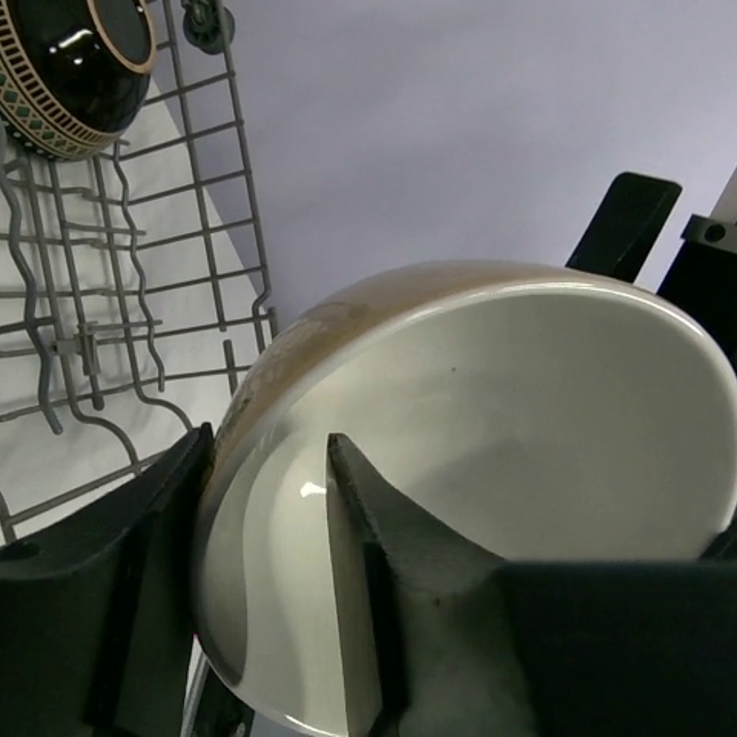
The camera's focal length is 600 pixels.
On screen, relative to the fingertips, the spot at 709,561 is lower.
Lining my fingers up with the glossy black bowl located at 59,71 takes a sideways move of 11 centimeters left.
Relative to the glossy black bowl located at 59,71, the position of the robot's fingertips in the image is lower.
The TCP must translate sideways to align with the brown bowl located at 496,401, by 6 centimeters right.
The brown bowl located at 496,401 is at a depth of 16 centimeters.
